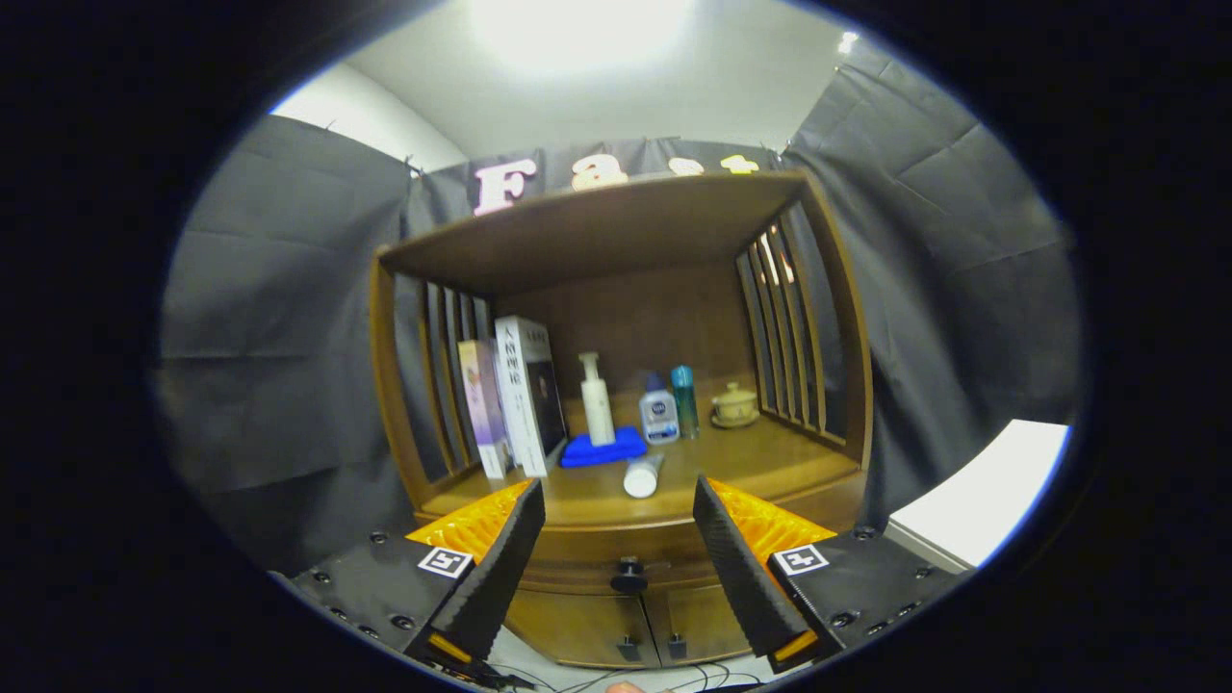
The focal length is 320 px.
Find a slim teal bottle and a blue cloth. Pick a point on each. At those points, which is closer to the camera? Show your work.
Slim teal bottle: at (681, 373), depth ≈ 52.2 cm
Blue cloth: at (583, 455), depth ≈ 46.5 cm
Comparison: 46.5 < 52.2
Closer: blue cloth
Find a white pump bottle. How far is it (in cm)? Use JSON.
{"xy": [597, 405], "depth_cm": 52.6}
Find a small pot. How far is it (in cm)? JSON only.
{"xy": [737, 400], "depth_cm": 51.6}
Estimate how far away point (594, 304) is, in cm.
63.3
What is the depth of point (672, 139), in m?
1.213
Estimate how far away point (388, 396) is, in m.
0.300
